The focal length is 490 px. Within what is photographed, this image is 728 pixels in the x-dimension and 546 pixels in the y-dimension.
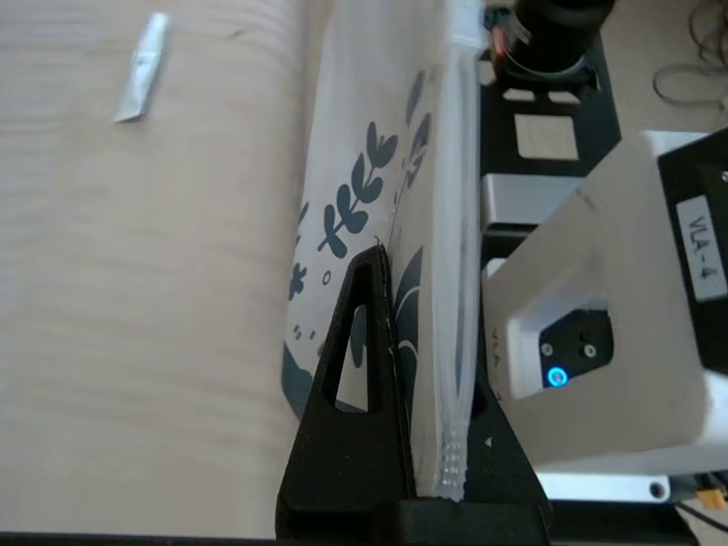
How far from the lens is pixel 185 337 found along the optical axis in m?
0.231

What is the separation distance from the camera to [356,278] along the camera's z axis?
0.112m

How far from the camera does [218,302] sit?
0.241m

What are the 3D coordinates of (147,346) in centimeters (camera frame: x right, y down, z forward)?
(-10.2, 3.5, 22.7)

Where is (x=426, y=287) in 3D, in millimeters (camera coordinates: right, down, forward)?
(10, 2, 80)

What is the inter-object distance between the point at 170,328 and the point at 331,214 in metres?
0.125

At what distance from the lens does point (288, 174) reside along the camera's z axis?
0.919ft

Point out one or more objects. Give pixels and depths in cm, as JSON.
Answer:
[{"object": "tube", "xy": [142, 68], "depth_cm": 27.9}, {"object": "bag", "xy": [382, 151], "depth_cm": 13.6}]

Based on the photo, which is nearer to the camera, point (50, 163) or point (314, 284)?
point (314, 284)

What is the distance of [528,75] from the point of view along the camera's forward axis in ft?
1.650

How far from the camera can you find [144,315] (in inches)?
9.13

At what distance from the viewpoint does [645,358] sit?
0.685 feet

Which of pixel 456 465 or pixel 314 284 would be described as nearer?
pixel 456 465

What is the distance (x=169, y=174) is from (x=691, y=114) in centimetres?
160.5

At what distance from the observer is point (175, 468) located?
8.28 inches

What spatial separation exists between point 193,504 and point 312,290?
4.99 inches

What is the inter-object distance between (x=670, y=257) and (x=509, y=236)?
26.3 centimetres

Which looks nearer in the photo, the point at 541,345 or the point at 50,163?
the point at 50,163
